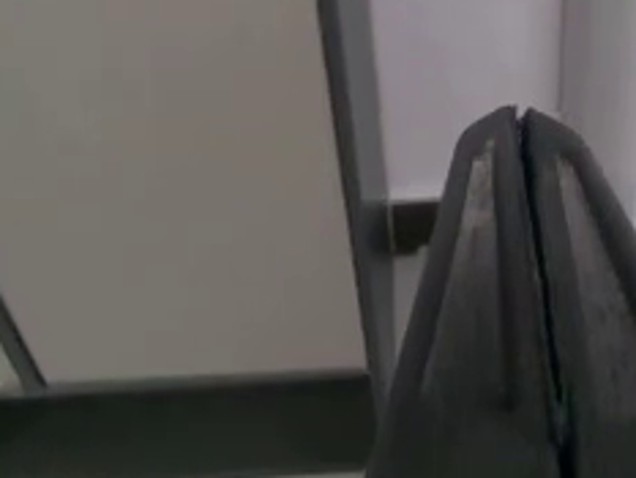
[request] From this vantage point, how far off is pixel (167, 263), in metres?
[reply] Approximately 0.542m.
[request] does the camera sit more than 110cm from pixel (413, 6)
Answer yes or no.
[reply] No
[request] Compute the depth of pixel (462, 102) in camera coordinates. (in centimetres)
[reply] The depth is 75.5cm.
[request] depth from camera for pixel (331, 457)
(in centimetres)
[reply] 68.2cm.
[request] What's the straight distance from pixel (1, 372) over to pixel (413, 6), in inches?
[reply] Best guess: 15.5in.
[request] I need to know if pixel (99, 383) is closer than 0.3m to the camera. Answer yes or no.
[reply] No
